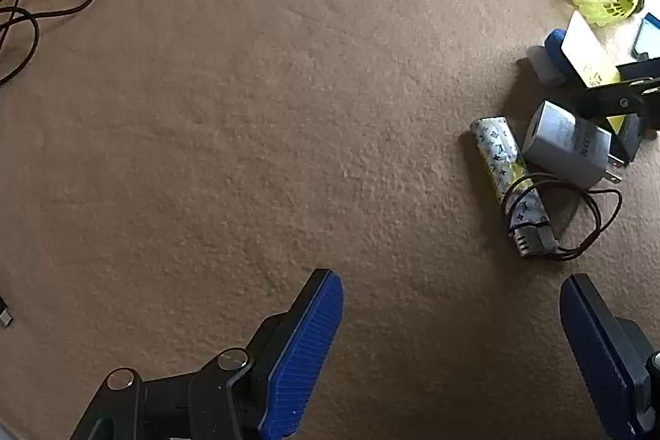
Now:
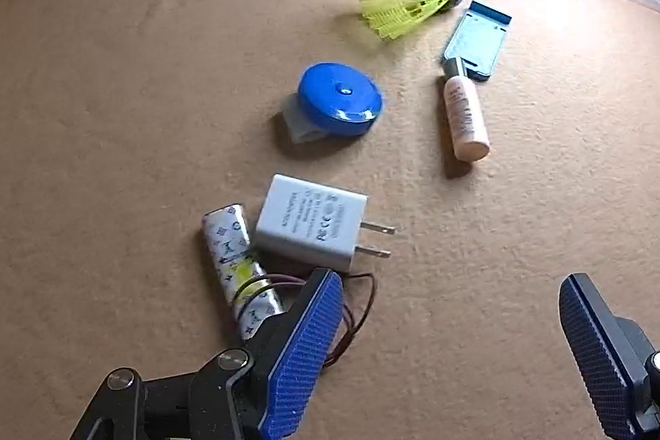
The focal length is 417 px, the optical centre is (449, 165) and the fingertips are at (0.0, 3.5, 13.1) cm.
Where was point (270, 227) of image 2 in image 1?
[547, 137]
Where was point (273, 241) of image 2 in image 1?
[549, 149]
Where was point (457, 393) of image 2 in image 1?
[651, 299]
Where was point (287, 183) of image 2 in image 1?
[554, 109]
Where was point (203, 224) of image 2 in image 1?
[474, 126]
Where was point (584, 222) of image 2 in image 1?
out of view
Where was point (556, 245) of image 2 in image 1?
out of view
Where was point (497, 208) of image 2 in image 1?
out of view
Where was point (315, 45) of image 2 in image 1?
[541, 14]
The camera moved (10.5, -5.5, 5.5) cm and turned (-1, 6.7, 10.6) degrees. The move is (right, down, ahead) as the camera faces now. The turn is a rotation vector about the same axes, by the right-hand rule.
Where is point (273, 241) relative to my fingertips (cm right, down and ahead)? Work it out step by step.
In image 1: (549, 149)
Lens distortion: large, but it has little effect on this depth
With the camera's turn undone = (549, 149) rotated by (1, -6.7, -10.6) degrees = (494, 129)
Shift in x = 494 - 273 = 221 px
Pixels from centre = 494 - 449 = 45 px
Depth = (focal length * move right - pixels from centre * move ahead) / shift = (417 * 10.5 - 45 * 5.5) / 221 = (4378.5 - 247.5) / 221 = 4131 / 221 = 18.7 cm
Right of the camera ≈ -8.5 cm
Down from the camera ≈ 3.7 cm
From the fingertips = (right, down, depth) - fingertips = (-8.5, 3.7, 18.7) - (0.0, 3.5, 13.1) = (-8.5, 0.2, 5.6) cm
Between the fingers? no
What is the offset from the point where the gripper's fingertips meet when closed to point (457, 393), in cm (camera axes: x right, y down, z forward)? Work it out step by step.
In image 1: (651, 299)
Lens distortion: too large to triangulate
Depth ≈ 18.2 cm
Right of the camera ≈ 0.4 cm
Down from the camera ≈ 11.1 cm
From the fingertips = (right, down, depth) - fingertips = (0.4, 11.1, 18.2) - (0.0, 3.5, 13.1) = (0.4, 7.6, 5.1) cm
Between the fingers? no
